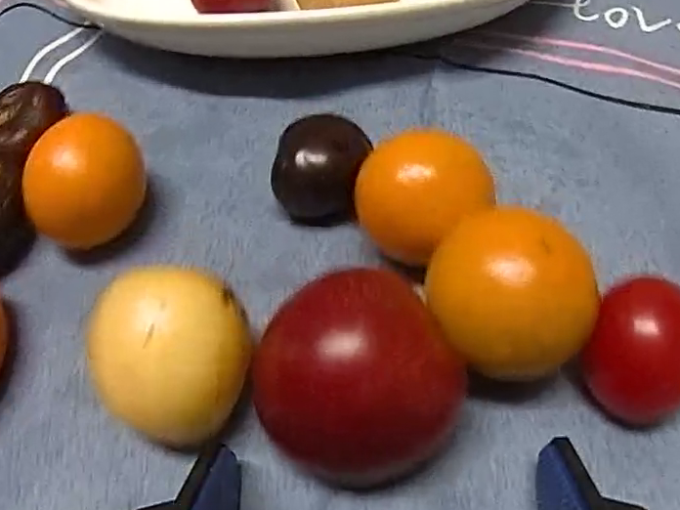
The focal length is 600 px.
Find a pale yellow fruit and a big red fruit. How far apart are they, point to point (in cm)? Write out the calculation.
Pale yellow fruit: pixel (168, 353), depth ≈ 10.9 cm
Big red fruit: pixel (359, 375), depth ≈ 10.4 cm
Difference in the image plane ≈ 3.7 cm
Depth difference = 10.9 - 10.4 = 0.5 cm
Straight-line distance = sqrt(difference in the image plane^2 + depth difference^2) = sqrt(3.7^2 + 0.5^2) = 3.7 cm
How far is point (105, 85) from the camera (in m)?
0.207
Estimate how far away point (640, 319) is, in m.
0.122
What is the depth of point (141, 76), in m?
0.210
